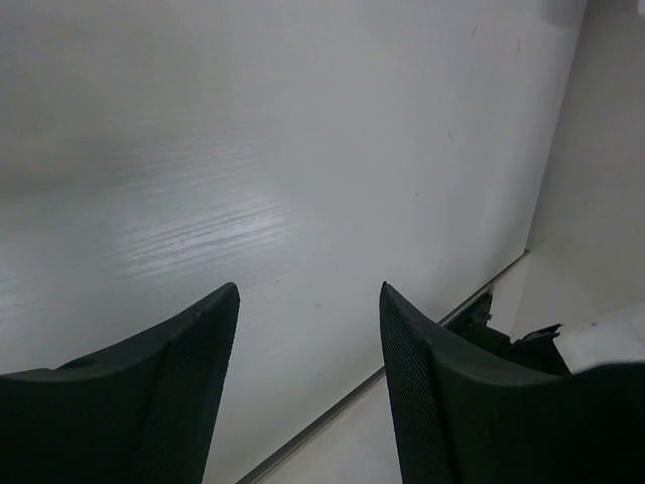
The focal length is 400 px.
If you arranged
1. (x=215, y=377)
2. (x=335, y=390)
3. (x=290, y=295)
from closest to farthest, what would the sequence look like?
(x=215, y=377) < (x=290, y=295) < (x=335, y=390)

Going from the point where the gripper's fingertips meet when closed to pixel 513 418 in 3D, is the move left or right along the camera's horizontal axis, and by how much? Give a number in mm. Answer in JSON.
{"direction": "right", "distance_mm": 30}

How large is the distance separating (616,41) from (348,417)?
0.656 m

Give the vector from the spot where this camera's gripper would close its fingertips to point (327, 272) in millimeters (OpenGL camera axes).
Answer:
(10, -5, -162)

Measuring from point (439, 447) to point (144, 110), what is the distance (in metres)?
0.175

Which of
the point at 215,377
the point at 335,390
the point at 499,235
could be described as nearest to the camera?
the point at 215,377

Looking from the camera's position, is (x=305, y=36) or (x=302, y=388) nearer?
(x=305, y=36)

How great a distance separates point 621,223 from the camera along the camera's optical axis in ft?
2.126

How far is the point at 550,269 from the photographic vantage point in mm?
747

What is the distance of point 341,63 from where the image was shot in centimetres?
25.5

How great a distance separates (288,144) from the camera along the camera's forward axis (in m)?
0.244

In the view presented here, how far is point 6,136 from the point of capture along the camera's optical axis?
0.474 feet

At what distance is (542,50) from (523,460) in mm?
599

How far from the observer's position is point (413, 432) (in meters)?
0.092

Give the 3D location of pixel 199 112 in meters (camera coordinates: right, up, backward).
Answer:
(-0.061, 0.066, -0.195)

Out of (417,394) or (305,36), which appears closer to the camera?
(417,394)

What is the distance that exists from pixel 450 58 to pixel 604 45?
417 mm

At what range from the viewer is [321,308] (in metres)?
0.322

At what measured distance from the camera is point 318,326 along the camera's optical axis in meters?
0.326

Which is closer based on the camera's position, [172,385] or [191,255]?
[172,385]

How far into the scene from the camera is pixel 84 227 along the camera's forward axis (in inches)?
6.82

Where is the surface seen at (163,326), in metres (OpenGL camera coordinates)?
(-0.041, -0.021, -0.102)

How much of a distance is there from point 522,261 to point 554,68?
1.081 ft

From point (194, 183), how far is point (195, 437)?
13.7cm

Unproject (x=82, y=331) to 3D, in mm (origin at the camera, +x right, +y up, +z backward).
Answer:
(-114, -41, -186)

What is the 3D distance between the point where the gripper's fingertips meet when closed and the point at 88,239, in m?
0.104

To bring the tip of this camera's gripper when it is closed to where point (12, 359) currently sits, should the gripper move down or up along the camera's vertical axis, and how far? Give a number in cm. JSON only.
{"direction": "down", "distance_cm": 3.2}
